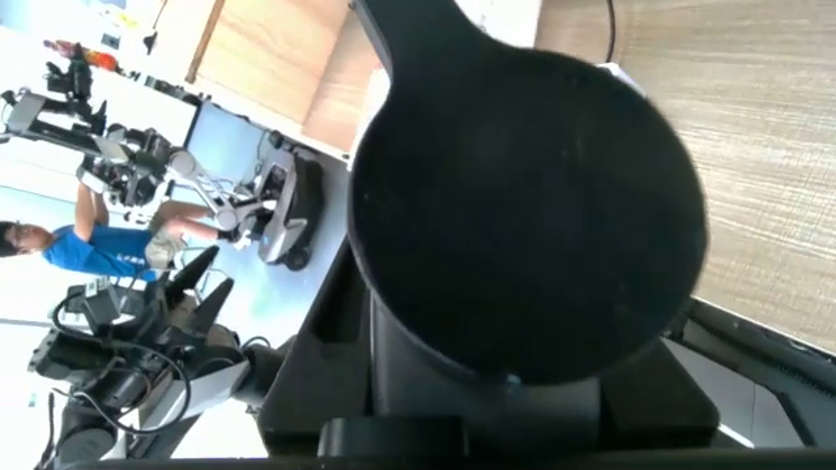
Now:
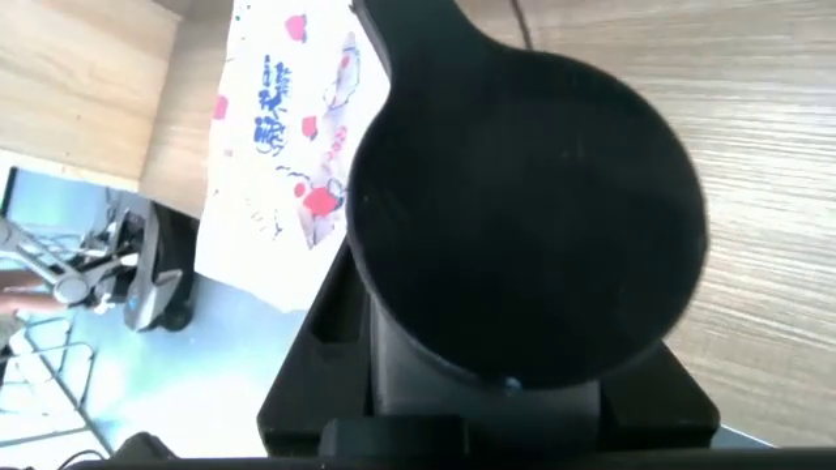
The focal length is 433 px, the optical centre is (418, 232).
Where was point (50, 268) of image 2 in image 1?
[214, 200]
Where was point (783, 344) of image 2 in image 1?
[751, 237]
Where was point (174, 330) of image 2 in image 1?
[293, 270]
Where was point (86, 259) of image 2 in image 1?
[235, 200]
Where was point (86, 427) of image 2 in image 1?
hidden
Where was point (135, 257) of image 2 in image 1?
[273, 203]
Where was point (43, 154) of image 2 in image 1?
[246, 95]
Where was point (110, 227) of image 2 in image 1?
[256, 179]
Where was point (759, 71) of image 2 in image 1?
[783, 45]
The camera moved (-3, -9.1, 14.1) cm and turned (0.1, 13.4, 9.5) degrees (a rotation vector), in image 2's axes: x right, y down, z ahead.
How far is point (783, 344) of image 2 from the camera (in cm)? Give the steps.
Match in image 1: (751, 237)
Lens distortion: small
Without the rotation = (751, 237) rotated by (-0.1, -13.4, -9.5) degrees = (610, 197)
Parallax in x = 610 − 783 = -173 px
Pixels from centre = 610 − 418 = 192 px
Depth = (focal length × move right − pixels from centre × move ahead) ÷ parallax = (433 × (-3) − 192 × 14.1) ÷ (-173) = (-1299 − 2707.2) ÷ (-173) = -4006.2 ÷ (-173) = 23.2 cm
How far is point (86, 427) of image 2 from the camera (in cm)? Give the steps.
Match in image 1: hidden, so can't triangulate
Depth ≈ 238.8 cm
